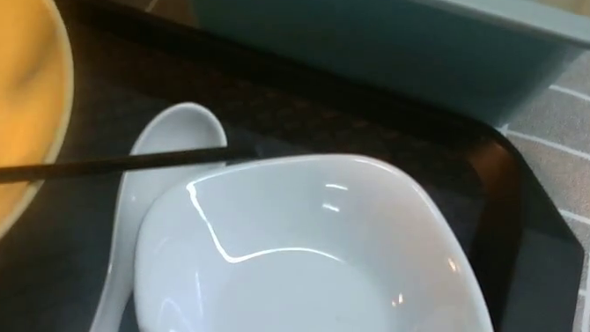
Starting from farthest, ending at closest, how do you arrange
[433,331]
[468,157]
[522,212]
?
[468,157] → [522,212] → [433,331]

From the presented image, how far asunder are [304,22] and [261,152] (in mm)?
63

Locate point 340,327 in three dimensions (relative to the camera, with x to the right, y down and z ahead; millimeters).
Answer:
(18, 64, 313)

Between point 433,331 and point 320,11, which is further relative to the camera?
point 320,11

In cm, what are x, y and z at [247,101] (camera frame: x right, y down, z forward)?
(-2.3, -3.1, 39.4)

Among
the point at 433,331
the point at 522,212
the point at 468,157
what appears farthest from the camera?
the point at 468,157

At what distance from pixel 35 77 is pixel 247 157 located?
109 mm

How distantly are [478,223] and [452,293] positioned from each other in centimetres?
6.9

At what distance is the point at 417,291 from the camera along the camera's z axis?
12.31 inches

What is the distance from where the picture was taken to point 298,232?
1.088ft

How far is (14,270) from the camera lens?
0.319 meters

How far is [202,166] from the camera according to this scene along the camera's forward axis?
13.41 inches

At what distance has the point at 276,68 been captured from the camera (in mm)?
398

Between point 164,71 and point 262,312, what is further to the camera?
point 164,71

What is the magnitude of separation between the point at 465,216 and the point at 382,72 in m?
0.078

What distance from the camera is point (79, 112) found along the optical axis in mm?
377

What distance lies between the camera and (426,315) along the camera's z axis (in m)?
0.305

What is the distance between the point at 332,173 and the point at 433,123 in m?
0.079

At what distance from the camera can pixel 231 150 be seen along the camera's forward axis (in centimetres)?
35.4

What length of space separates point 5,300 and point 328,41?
0.606 feet

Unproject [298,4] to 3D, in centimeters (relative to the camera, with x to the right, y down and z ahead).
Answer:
(0.1, -7.1, 36.1)

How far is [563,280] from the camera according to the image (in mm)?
314

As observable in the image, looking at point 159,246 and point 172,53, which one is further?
point 172,53
